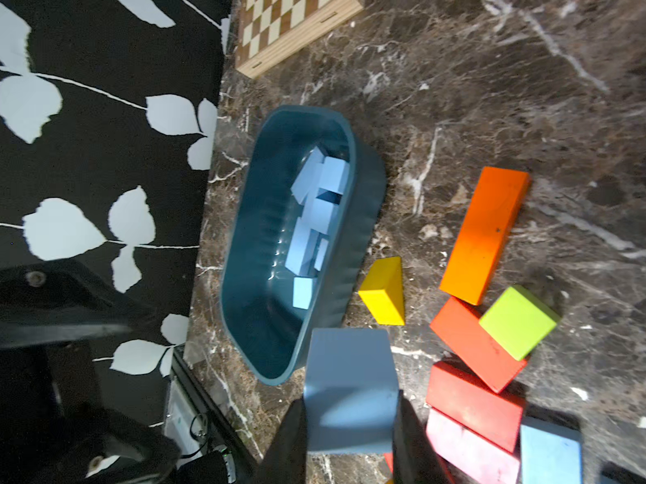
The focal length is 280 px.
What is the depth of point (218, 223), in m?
0.511
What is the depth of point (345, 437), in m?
0.090
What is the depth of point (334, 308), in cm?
26.1
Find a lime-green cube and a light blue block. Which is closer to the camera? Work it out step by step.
Lime-green cube: pixel (518, 321), depth: about 16.3 cm
Light blue block: pixel (302, 283), depth: about 29.0 cm
Comparison: 16.3 < 29.0
Closer: lime-green cube
